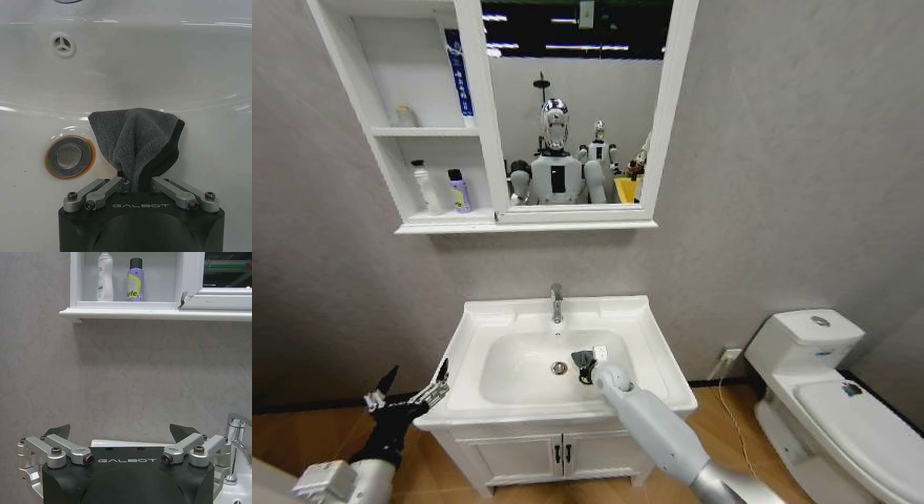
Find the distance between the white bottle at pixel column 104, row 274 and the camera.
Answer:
Approximately 54.3 centimeters
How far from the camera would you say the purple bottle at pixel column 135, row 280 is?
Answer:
Approximately 55.1 centimeters
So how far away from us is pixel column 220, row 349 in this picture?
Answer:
Approximately 62.6 centimeters
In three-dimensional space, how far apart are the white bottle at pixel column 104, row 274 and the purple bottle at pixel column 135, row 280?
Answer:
Approximately 7.9 centimeters
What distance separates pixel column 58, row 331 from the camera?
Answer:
Approximately 63.0 centimeters
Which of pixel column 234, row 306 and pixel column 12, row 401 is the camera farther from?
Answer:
Pixel column 12, row 401
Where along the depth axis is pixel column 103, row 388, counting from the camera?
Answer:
Approximately 64.6 centimeters
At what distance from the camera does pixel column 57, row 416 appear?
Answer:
Approximately 66.0 centimeters
